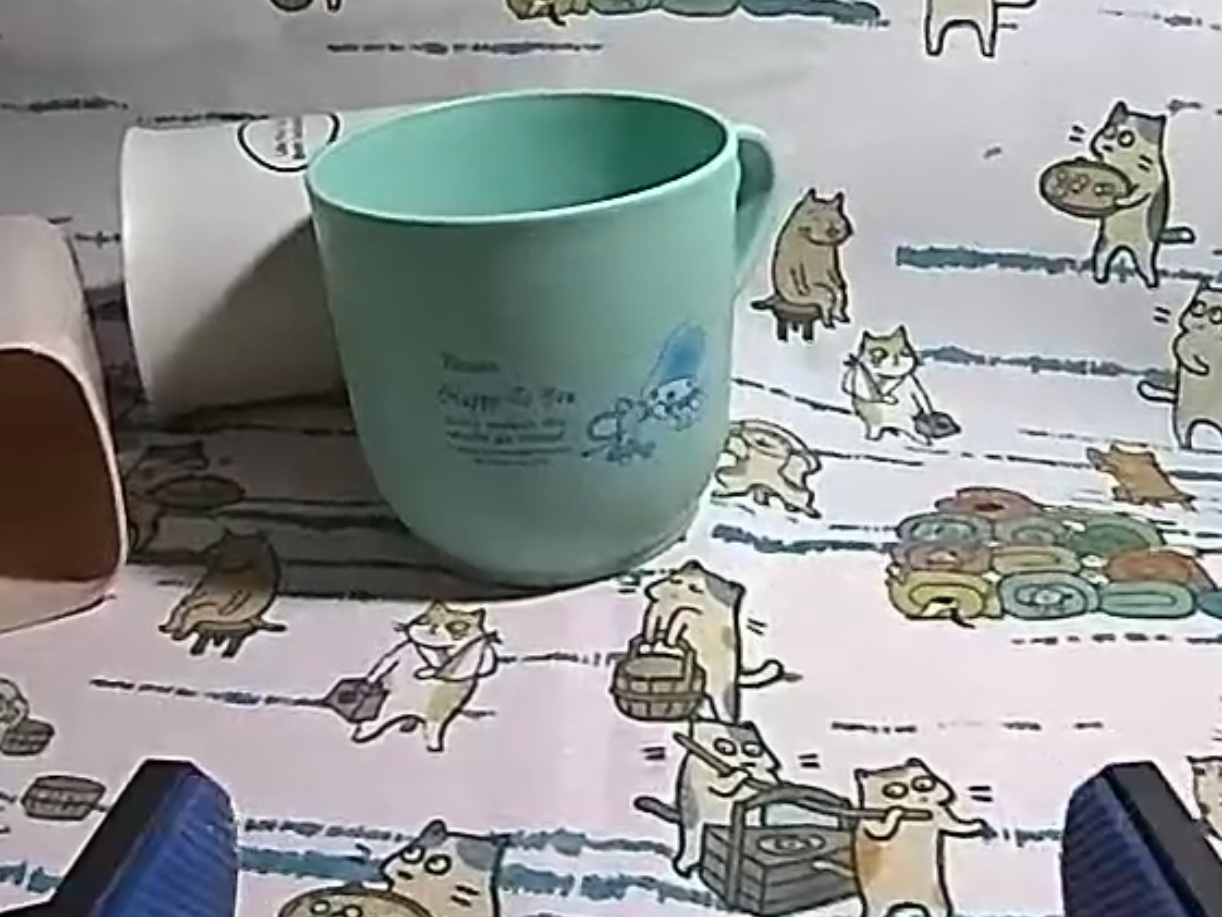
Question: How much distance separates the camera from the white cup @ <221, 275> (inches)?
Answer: Around 12.5 in.

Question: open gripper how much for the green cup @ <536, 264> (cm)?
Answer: Around 8.1 cm.

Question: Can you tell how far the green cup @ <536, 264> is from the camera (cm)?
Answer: Around 24.2 cm.

